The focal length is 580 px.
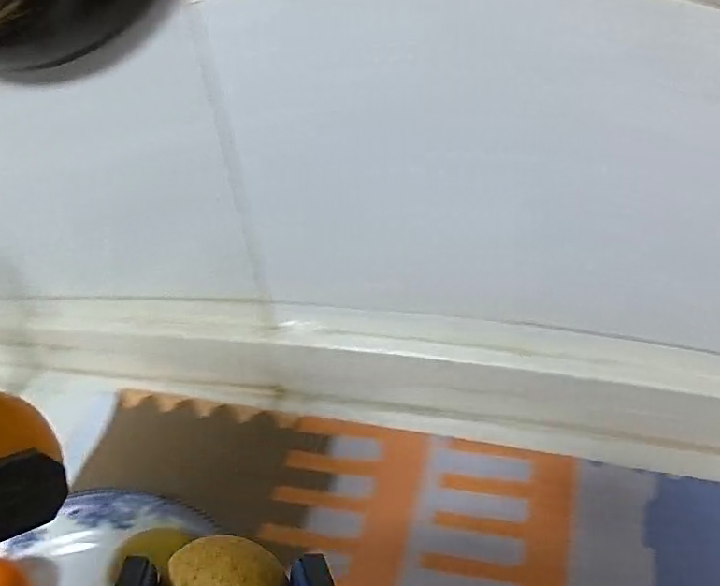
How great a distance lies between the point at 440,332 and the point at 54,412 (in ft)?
0.91

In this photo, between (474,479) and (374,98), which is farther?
(474,479)

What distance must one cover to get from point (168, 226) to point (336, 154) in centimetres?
11.4

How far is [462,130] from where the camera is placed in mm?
263

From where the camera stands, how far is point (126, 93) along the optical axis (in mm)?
279

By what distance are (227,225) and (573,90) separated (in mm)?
199

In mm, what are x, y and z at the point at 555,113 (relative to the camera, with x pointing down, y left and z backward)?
(-84, -92, -247)

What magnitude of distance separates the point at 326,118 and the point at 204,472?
0.21m

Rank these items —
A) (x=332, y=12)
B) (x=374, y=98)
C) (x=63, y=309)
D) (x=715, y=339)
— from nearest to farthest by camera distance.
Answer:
(x=332, y=12) → (x=374, y=98) → (x=715, y=339) → (x=63, y=309)

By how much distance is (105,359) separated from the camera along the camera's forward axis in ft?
1.28

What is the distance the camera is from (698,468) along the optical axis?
11.67 inches

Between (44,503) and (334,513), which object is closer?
(44,503)

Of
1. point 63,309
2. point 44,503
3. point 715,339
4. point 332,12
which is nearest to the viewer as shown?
point 44,503

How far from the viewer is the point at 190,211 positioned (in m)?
0.32

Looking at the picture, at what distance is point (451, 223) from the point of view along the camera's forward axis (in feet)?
0.96

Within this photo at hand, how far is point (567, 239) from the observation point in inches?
11.12

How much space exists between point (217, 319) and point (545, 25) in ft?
0.86

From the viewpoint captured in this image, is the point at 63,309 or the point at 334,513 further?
the point at 63,309

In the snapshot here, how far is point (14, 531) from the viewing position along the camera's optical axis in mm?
105

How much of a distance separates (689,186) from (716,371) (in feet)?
0.38

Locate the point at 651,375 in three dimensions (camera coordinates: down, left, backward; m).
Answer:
(0.038, -0.172, -0.304)

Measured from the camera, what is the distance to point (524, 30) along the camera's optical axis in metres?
0.23

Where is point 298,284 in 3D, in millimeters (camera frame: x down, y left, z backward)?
(-5, 36, -338)
